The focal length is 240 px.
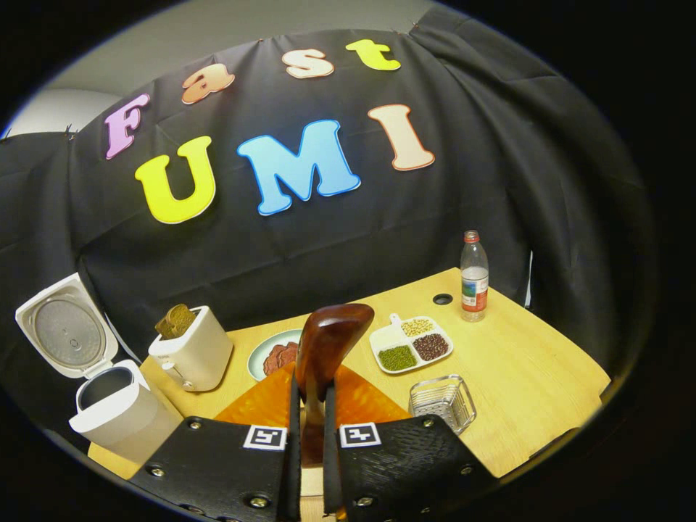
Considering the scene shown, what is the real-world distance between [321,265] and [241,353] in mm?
415

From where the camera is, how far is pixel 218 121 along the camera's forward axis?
0.587 metres

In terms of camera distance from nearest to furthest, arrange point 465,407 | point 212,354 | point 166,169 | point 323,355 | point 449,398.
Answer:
point 323,355 < point 465,407 < point 449,398 < point 212,354 < point 166,169

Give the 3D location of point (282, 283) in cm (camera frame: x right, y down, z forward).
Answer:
(-22.6, 8.7, 78.4)

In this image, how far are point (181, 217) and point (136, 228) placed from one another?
0.709ft

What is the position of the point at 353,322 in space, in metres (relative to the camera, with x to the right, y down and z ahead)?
(0.003, 0.029, 0.093)

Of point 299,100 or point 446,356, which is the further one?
point 299,100

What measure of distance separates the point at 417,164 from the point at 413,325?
614 millimetres

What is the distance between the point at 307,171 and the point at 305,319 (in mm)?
531

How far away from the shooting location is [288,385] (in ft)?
0.344

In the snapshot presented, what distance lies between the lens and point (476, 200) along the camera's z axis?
75.1cm

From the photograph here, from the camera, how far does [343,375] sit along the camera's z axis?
0.119m

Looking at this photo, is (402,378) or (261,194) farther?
(261,194)

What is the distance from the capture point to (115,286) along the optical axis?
1.971 feet

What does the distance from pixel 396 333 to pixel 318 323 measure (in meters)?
0.451

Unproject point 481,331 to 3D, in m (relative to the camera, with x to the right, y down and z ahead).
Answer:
(0.294, 0.167, 0.425)

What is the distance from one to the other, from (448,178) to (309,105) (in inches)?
22.97

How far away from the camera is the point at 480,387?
11.55 inches

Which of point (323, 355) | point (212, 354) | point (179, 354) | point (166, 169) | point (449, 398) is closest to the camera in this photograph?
point (323, 355)

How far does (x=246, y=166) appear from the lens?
2.157 feet

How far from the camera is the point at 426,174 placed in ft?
2.521

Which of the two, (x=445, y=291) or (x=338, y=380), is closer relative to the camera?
(x=338, y=380)

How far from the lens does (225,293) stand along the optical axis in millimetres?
753
